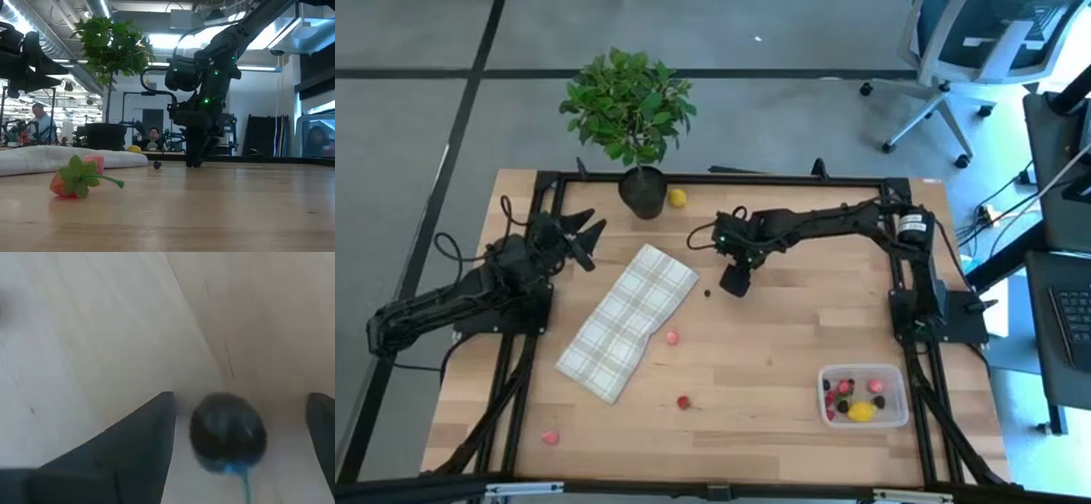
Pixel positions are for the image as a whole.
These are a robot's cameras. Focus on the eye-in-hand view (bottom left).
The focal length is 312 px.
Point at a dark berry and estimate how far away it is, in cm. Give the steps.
Location: (228, 431)
Edges: (212, 472), (266, 445)
Span in pixels = √((266 - 212)² + (472 - 445)²) = 60 px
Actual span ≈ 2.0 cm
Distance from the camera = focal length · actual span / span in pixels = 312 · 2.0 / 60 = 10.4 cm
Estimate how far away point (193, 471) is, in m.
0.114
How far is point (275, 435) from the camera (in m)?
0.112
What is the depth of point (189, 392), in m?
0.110
